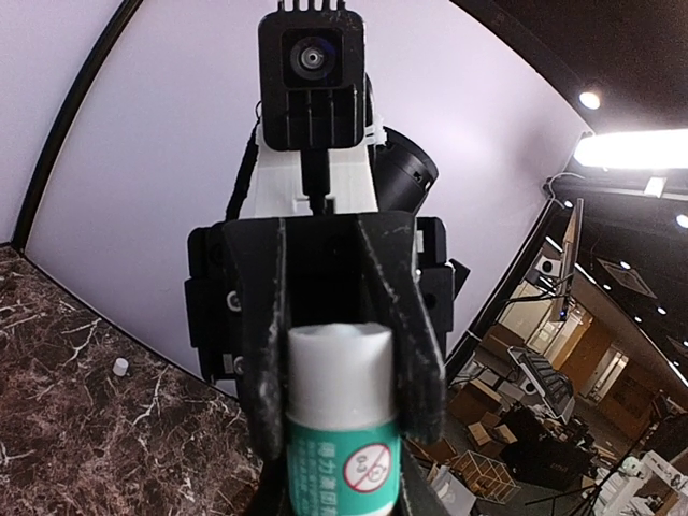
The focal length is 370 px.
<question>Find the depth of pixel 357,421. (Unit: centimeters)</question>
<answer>6 cm</answer>
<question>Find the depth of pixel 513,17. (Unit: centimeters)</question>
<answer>200 cm</answer>
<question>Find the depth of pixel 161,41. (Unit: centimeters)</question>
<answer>61 cm</answer>
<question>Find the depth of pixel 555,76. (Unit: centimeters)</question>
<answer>210 cm</answer>
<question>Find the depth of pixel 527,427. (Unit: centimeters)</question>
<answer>297 cm</answer>
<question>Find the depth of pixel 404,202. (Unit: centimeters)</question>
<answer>21 cm</answer>
